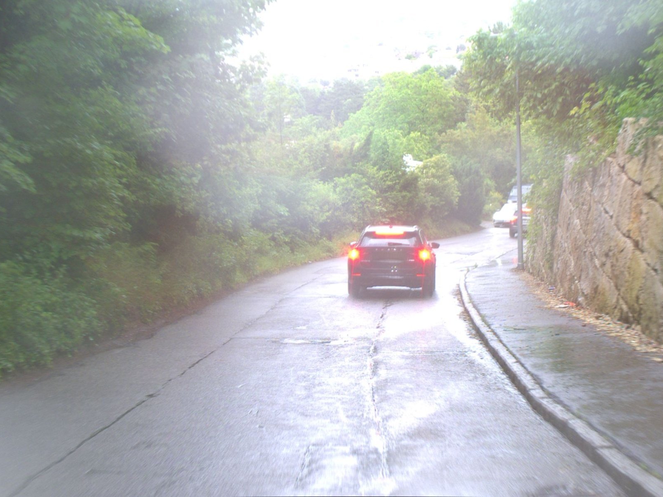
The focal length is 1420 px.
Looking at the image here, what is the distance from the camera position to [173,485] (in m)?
8.29

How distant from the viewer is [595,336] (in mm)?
16365

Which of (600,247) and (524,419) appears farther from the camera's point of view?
(600,247)

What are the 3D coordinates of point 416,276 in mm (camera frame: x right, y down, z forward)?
(1667, 535, 27876)

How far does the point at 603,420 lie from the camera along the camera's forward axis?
996cm

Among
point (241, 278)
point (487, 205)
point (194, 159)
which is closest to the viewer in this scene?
point (194, 159)

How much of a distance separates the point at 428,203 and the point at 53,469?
54637 mm

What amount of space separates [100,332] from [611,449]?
9.41 m

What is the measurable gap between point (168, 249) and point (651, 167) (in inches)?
441

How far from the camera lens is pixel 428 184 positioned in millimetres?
62837

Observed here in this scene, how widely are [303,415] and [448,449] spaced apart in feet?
6.51

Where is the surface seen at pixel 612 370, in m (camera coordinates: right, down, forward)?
(2.58, 1.12, 13.04)

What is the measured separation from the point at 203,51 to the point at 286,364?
12.8 metres

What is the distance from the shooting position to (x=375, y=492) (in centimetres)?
833

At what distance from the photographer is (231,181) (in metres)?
28.0

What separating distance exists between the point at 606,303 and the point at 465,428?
9623mm

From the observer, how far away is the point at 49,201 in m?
17.3

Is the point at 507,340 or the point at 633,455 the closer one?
the point at 633,455

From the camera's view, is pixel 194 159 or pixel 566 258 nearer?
pixel 194 159

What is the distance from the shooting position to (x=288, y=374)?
1444 cm

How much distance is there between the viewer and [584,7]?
2383cm

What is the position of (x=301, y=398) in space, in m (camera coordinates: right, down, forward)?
(-0.27, 1.31, 12.51)

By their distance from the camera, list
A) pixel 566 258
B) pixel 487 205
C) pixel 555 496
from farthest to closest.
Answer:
pixel 487 205 → pixel 566 258 → pixel 555 496
